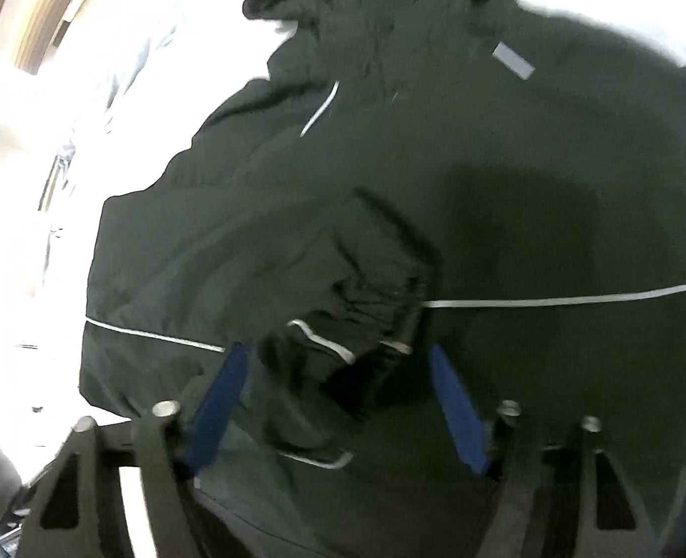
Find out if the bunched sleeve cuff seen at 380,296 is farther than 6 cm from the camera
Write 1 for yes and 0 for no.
1
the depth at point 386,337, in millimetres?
132
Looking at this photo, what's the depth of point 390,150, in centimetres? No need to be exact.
15
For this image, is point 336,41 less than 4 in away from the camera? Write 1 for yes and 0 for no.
0
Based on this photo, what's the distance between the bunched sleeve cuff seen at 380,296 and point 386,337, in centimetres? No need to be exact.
2
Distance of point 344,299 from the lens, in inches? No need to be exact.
6
